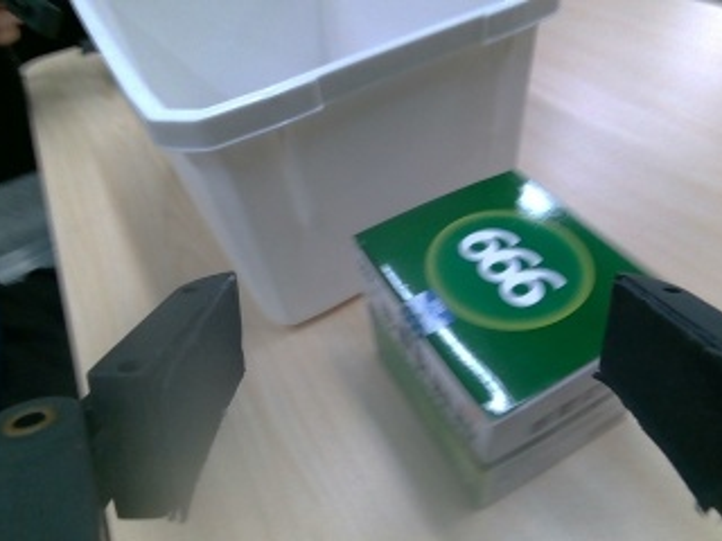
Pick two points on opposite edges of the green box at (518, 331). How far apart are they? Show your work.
Physical size ≈ 9.3 cm
Endpoints: (458, 192), (561, 430)
Apparent size = √((561 - 458)² + (430 - 192)²) = 259 px
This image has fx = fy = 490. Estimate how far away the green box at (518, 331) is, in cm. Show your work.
Distance = focal length × physical size / apparent size = 490 × 9.3 / 259 = 17.6 cm
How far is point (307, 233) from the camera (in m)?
0.21
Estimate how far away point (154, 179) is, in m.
0.36
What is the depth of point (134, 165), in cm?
37.7
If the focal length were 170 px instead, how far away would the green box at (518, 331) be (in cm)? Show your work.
Distance = focal length × physical size / apparent size = 170 × 9.3 / 259 = 6.1 cm
